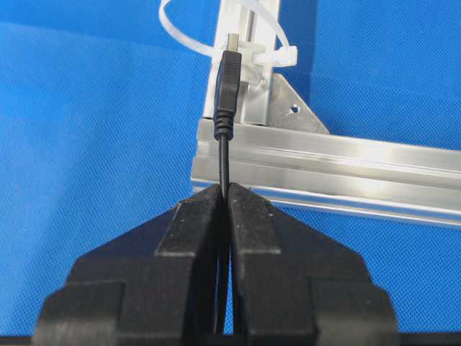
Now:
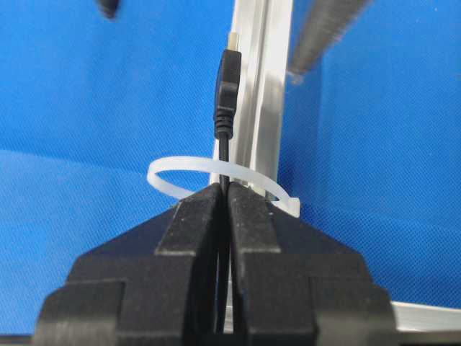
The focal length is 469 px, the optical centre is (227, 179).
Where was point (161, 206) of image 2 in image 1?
[172, 74]
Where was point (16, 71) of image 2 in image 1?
out of view
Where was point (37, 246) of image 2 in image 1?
[57, 109]
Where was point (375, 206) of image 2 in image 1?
[373, 75]
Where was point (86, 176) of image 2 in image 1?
[101, 48]
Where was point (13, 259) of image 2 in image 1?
[35, 120]
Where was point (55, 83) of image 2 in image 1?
out of view
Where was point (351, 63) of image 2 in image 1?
out of view
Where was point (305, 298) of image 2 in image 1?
on the gripper
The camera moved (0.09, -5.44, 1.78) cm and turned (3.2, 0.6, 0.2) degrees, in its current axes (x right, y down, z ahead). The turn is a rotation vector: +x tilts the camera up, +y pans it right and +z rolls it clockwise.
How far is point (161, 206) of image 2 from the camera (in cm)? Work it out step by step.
In image 1: (172, 74)
Lens distortion: small
With the camera's turn undone = (172, 74) rotated by (-3.2, -0.6, -0.2) degrees = (167, 101)
Shift in y = 101 - 206 = -105 px
Pixels from centre = 101 - 179 = -78 px
Depth = (focal length * move down - pixels from centre * move ahead) / shift = (469 * (-5.44) - (-78) * 1.78) / (-105) = (-2551.36 - (-138.84)) / (-105) = -2412.52 / (-105) = 23.0 cm
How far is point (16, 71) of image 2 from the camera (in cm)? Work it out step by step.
In image 1: out of view, so can't triangulate
Depth by eye ≈ 25.7 cm
